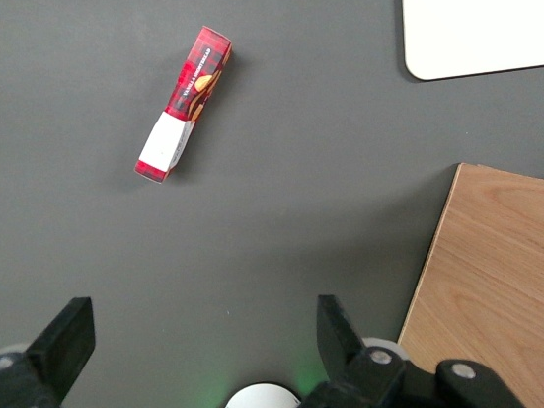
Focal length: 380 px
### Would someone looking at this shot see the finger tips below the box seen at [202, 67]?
Yes

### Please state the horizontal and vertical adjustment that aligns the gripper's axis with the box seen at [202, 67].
Left by 22 millimetres, up by 134 millimetres

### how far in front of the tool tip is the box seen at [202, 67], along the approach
About 350 millimetres

